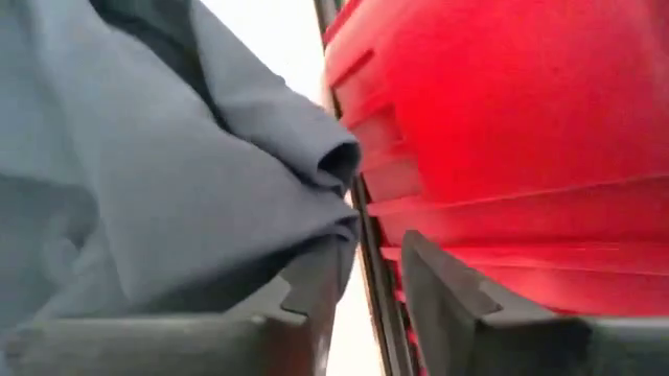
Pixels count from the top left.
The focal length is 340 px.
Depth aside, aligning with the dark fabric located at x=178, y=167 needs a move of 2.4 inches to the left and 1.0 inches up.
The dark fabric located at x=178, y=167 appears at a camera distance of 4.2 inches.
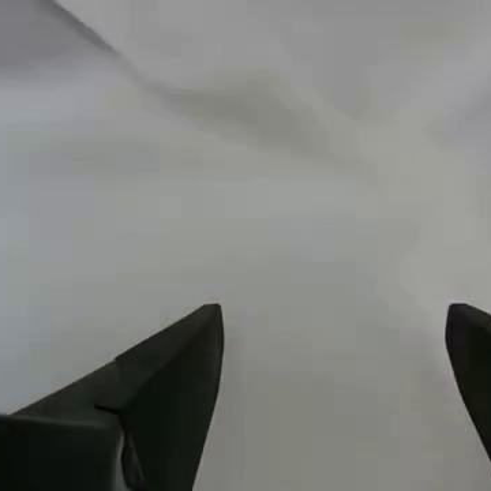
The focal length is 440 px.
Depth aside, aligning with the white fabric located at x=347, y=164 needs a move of 0.4 inches to the right and 1.1 inches up.
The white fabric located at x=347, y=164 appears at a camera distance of 6.9 inches.
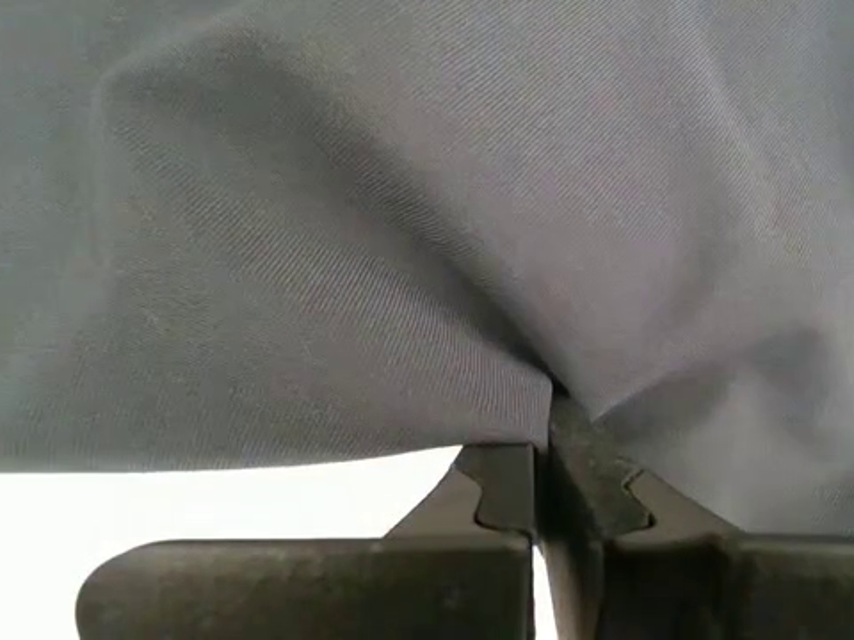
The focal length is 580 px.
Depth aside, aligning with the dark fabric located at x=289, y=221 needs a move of 1.6 inches to the left and 1.5 inches up.
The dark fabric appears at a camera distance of 3.8 inches.
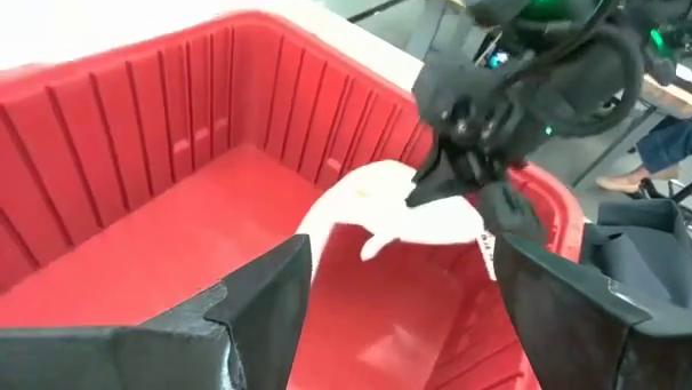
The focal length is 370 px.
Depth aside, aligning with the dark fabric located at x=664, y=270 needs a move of 12.2 inches to the right and 6.5 inches down.
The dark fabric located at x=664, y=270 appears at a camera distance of 15.7 inches.
